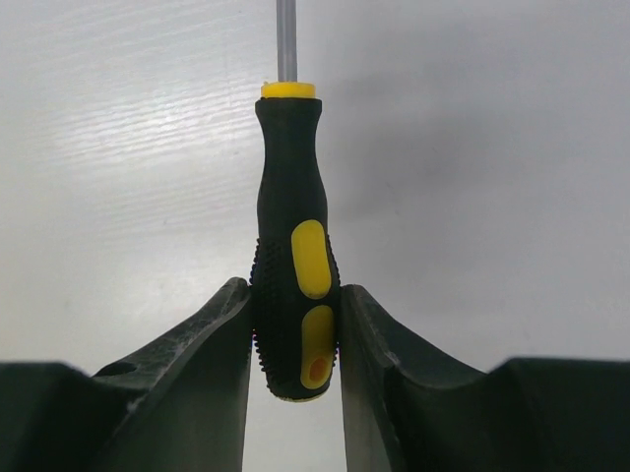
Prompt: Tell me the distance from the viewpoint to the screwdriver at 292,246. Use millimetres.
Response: 124 millimetres

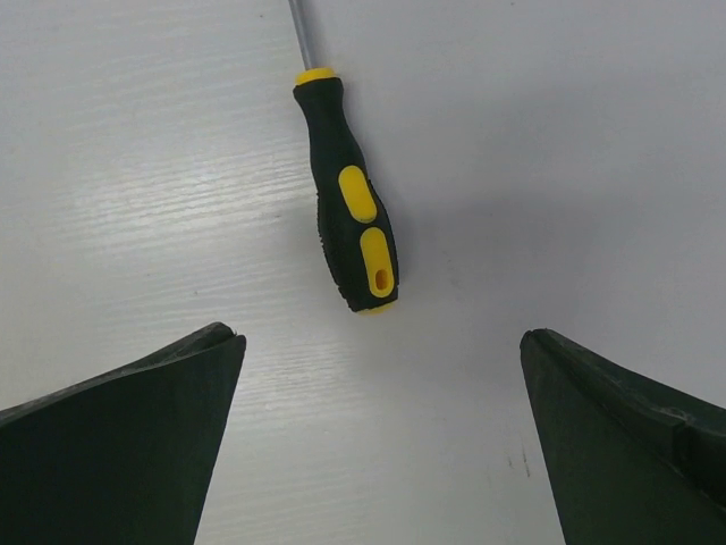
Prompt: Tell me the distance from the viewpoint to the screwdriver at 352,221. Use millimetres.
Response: 192 millimetres

